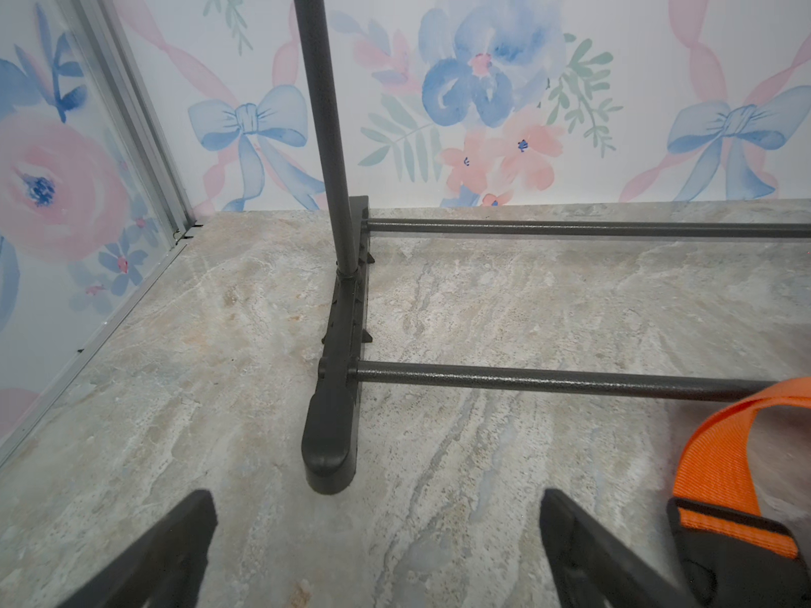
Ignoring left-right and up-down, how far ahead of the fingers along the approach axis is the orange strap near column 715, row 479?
About 0.055m
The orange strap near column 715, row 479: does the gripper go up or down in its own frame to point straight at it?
Down
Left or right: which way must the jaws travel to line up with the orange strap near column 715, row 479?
Right
